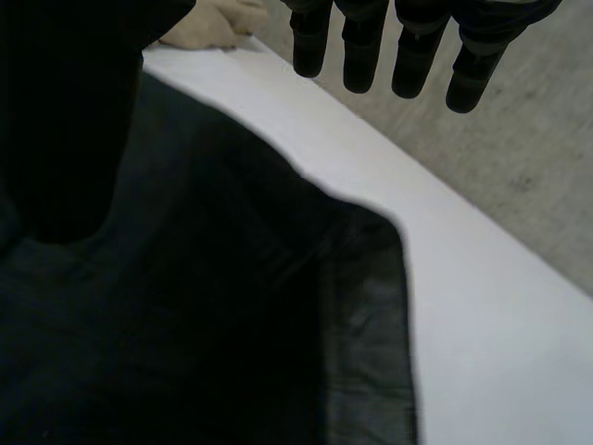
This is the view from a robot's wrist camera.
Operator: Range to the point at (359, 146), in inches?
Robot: It's 21.4 inches away.
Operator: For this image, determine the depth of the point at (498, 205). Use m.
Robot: That's 0.564 meters.
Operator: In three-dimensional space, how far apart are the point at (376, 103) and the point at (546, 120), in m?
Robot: Estimated: 0.254 meters.
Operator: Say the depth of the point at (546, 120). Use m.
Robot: Close to 0.500 meters.
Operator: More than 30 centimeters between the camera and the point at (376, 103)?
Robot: yes
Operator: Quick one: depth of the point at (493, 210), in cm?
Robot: Depth: 56.9 centimeters.
